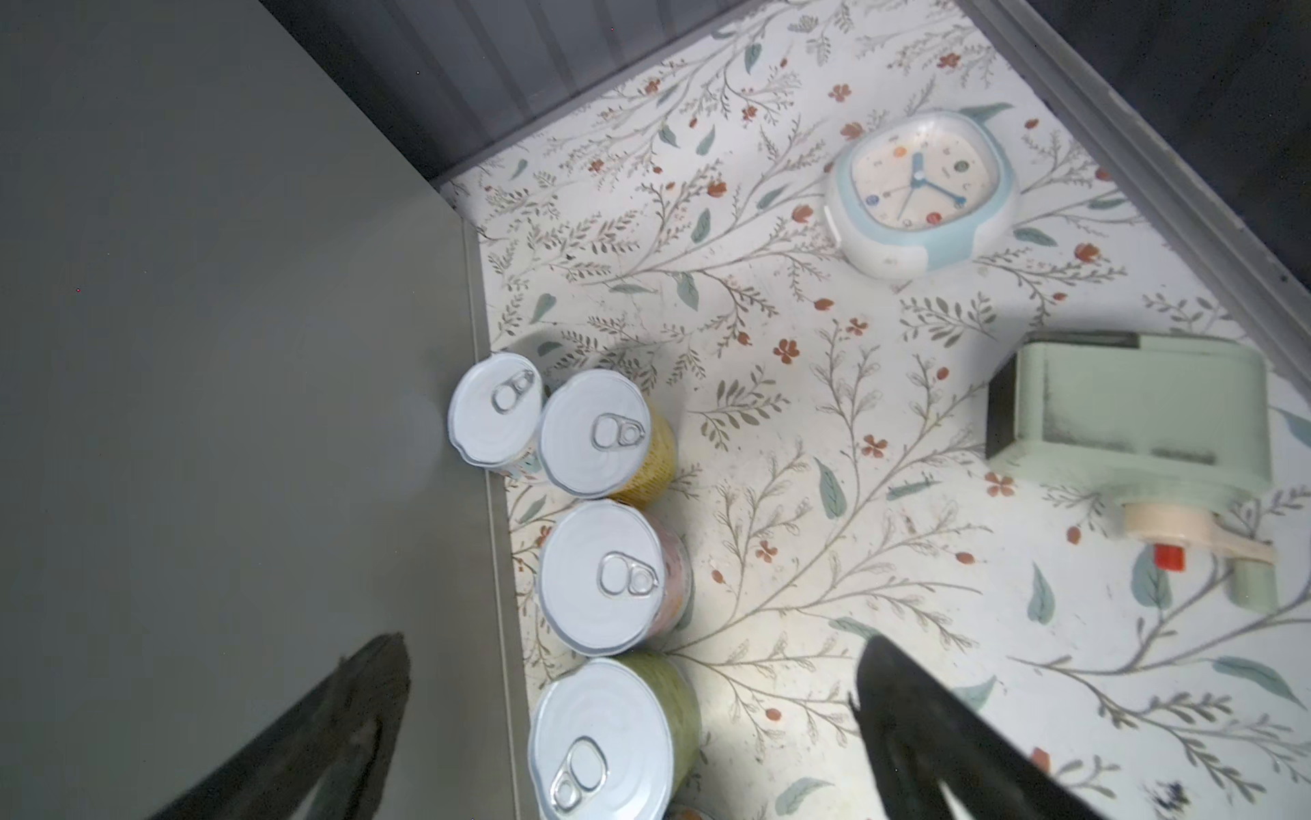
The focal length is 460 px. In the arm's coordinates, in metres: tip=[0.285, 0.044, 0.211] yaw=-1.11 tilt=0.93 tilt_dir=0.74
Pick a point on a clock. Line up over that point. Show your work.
Clock: pixel (922, 197)
Spot straight below the gripper: (748, 630)
Offset right in the image ≈ 0.137 m
Offset up in the image ≈ 0.230 m
Image right, in the arm's axes = (cos(yaw), sin(yaw)) = (cos(-1.11), sin(-1.11)) = (0.445, -0.896)
Image up, in the arm's axes = (-sin(yaw), cos(yaw)) = (0.896, 0.445)
Move = offset right × image right + offset up × image up = 0.137 × (0.445, -0.896) + 0.230 × (0.896, 0.445) = (0.267, -0.020) m
Goal = tip + move = (0.285, 0.044) + (0.267, -0.020) = (0.552, 0.024) m
Length of the move = √(0.267² + (-0.020)²) = 0.268 m
Lined up to begin with (within 0.02 m)? 0.268 ≥ 0.02, so no
